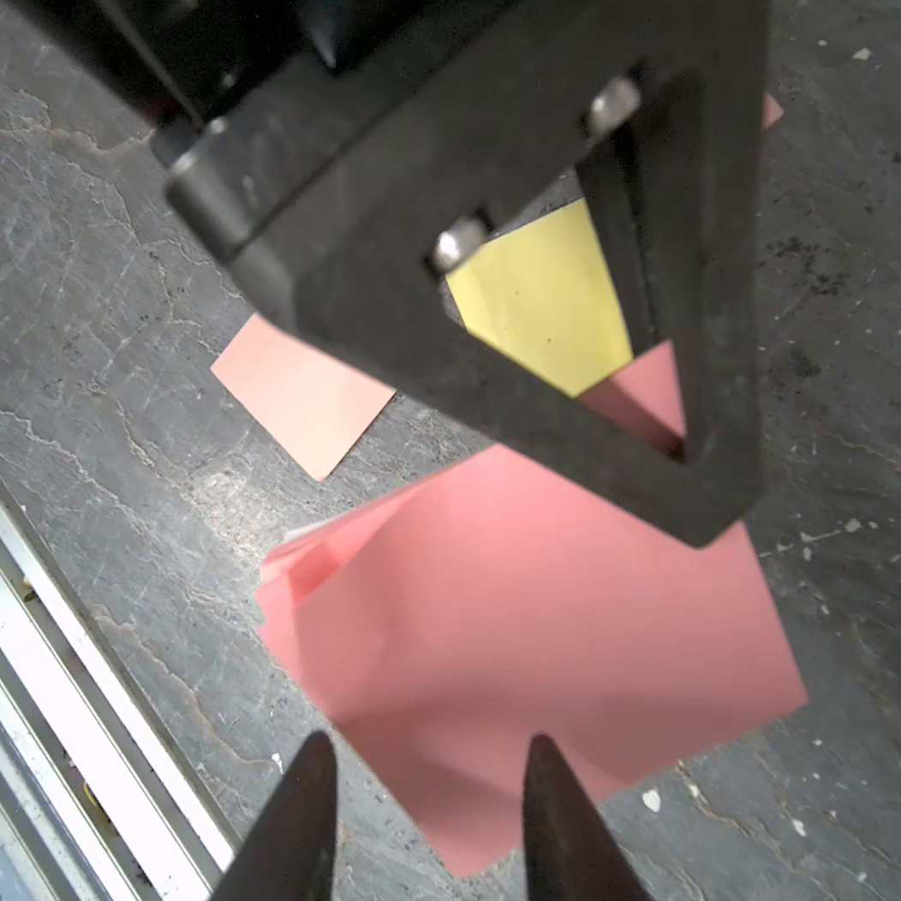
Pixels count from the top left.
Sideways distance, fingertips to the pink page at pixel x=303, y=410?
a) left by 6.2 cm
b) right by 6.2 cm
a
Measured only along the gripper's pointing direction, how far away from the fingertips is the pink page at pixel x=303, y=410?
a) 17.6 cm
b) 34.3 cm
a
